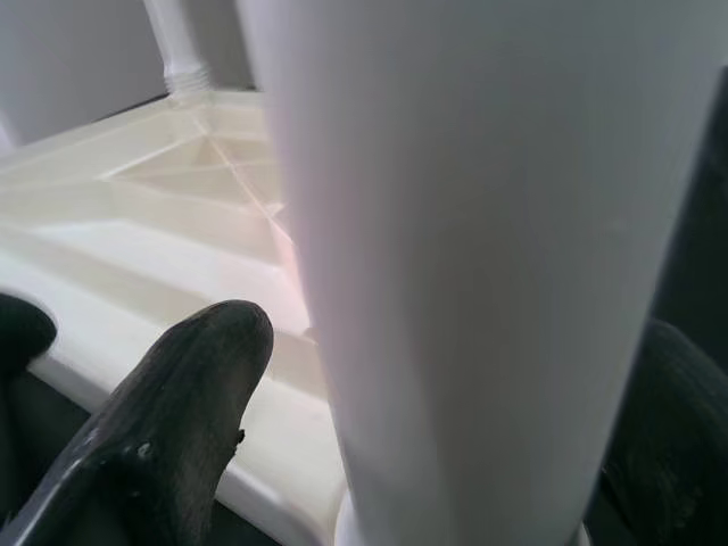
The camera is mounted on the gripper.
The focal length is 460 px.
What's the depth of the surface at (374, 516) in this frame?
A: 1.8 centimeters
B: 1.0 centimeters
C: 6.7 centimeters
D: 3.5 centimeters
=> C: 6.7 centimeters
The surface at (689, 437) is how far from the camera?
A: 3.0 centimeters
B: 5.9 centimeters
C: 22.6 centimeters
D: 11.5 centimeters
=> B: 5.9 centimeters
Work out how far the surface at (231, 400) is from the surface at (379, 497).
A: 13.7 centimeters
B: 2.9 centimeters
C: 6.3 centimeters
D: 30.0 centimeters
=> B: 2.9 centimeters
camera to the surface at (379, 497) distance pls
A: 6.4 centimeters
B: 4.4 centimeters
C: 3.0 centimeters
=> A: 6.4 centimeters
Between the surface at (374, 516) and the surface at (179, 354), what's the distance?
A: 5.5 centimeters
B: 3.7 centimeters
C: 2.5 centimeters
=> B: 3.7 centimeters
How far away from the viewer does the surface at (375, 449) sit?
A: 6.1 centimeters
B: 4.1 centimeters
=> A: 6.1 centimeters
